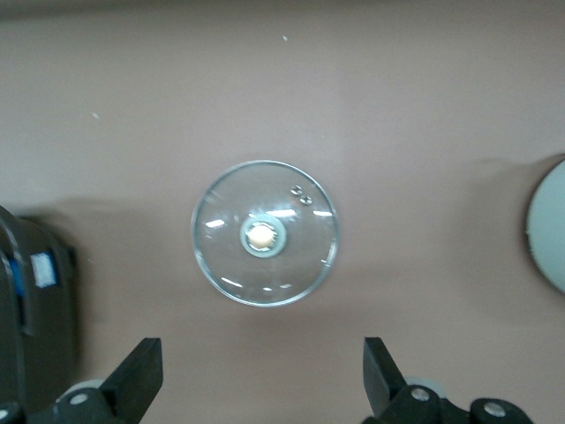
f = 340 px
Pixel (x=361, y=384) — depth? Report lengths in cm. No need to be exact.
about 57 centimeters
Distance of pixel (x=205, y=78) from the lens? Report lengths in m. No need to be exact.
about 0.56 meters
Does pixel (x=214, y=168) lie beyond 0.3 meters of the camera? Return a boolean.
true
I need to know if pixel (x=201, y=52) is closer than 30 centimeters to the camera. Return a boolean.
false
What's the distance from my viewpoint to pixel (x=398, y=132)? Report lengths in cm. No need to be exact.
about 55 centimeters
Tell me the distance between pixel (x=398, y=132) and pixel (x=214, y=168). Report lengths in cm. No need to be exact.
about 30 centimeters
